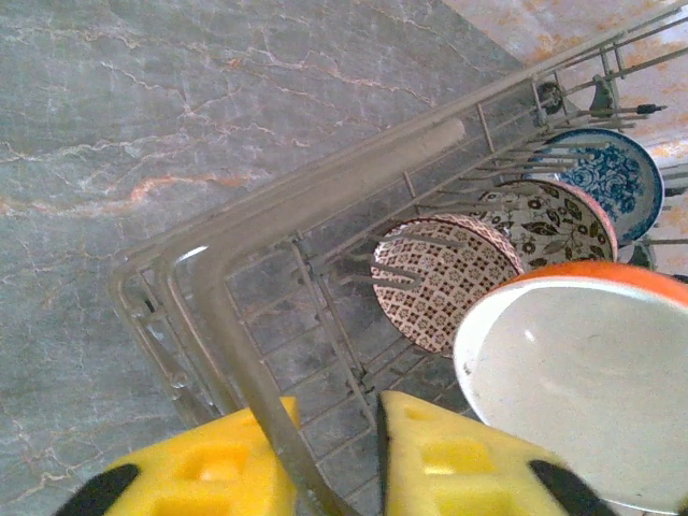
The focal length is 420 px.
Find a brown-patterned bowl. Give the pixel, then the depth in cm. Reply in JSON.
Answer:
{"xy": [441, 281], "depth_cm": 32.4}

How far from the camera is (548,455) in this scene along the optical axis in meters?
0.07

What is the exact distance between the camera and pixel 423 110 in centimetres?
40.5

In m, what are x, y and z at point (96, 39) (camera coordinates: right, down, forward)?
(-0.153, -0.139, 0.265)

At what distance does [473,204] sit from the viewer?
0.35 m

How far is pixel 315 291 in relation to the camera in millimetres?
343

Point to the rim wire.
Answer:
(253, 371)

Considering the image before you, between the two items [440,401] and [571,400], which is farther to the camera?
[440,401]

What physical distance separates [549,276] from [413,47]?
0.32 m

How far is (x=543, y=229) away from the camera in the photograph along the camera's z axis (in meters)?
0.36

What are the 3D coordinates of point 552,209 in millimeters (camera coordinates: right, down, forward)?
(176, -41, 346)

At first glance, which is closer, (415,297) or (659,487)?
(659,487)

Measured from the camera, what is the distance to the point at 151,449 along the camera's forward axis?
0.07 metres

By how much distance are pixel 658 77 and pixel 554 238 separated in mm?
278

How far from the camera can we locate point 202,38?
29.8 centimetres

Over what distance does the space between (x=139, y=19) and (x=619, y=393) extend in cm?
35.2

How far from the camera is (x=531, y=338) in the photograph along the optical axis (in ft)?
0.68

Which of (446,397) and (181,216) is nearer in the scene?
(181,216)

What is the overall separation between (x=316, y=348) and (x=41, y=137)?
0.24 meters
